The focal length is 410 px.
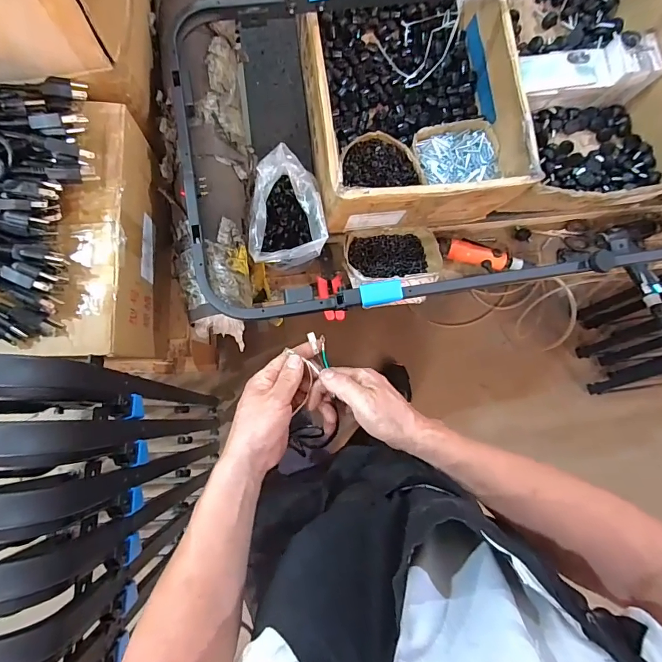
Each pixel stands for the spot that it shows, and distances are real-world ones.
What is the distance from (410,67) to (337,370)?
684 mm

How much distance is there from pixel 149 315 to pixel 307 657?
0.50 m

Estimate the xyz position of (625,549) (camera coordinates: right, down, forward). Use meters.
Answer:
(0.257, 0.190, 0.400)

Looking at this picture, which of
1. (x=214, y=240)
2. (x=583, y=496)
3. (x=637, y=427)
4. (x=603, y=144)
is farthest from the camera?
(x=637, y=427)

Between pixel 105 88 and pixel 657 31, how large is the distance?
104.1 cm

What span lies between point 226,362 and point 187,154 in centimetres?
91.5

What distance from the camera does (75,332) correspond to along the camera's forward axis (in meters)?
0.49

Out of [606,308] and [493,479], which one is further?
[606,308]

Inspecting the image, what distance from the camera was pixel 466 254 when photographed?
0.84m

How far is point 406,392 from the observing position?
4.804 ft

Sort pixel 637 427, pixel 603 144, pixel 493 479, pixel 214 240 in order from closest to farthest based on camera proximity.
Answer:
pixel 493 479 < pixel 214 240 < pixel 603 144 < pixel 637 427

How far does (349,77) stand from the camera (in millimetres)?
816

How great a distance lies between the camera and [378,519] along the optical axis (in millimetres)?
423

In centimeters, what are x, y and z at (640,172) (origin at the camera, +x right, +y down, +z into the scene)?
(62.0, -32.7, 86.3)

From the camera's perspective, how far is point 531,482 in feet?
1.46

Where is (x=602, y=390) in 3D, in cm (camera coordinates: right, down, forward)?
(96.8, 20.2, 158.6)

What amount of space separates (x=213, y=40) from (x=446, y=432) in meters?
0.66

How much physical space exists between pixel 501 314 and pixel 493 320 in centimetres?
3.7

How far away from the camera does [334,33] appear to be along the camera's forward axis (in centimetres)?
79.8

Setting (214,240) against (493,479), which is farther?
(214,240)

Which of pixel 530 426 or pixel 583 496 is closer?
pixel 583 496

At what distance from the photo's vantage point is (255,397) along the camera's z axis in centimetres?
46.9

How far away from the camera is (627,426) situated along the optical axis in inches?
62.41
